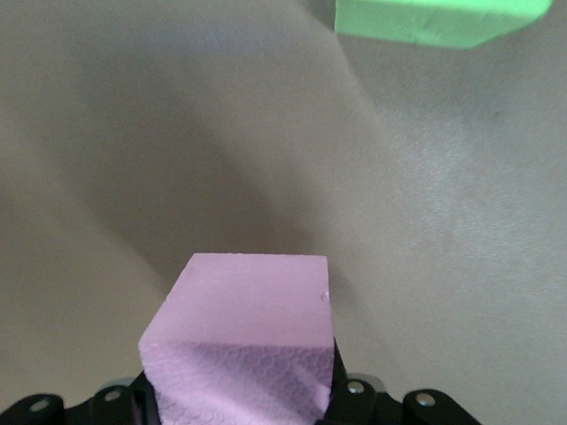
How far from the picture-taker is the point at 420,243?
18.6 cm

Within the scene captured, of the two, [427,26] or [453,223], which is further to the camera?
[453,223]

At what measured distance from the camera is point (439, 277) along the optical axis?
0.622 ft

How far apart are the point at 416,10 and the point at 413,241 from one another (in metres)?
0.106

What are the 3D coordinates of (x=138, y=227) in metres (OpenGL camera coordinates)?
(-0.080, -0.008, -0.204)

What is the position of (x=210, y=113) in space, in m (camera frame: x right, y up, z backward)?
(-0.036, 0.049, -0.183)

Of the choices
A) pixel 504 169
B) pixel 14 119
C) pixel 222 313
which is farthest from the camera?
pixel 14 119

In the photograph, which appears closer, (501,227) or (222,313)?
(222,313)

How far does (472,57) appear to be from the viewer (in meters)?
0.163

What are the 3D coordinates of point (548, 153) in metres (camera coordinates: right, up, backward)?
(0.118, 0.026, -0.169)

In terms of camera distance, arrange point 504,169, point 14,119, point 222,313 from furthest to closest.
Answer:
point 14,119
point 504,169
point 222,313

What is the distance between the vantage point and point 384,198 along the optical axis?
18.3cm

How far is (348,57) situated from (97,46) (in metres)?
0.122

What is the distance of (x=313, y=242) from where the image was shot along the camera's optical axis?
19.3 centimetres

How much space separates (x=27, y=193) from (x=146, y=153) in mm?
77

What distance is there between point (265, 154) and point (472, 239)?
0.108 meters

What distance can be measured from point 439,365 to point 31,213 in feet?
0.795

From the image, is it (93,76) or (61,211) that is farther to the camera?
(61,211)

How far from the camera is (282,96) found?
177mm

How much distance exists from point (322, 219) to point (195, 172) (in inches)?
2.72

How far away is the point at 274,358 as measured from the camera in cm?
11.2

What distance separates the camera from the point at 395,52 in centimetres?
16.7

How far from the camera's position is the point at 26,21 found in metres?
0.184
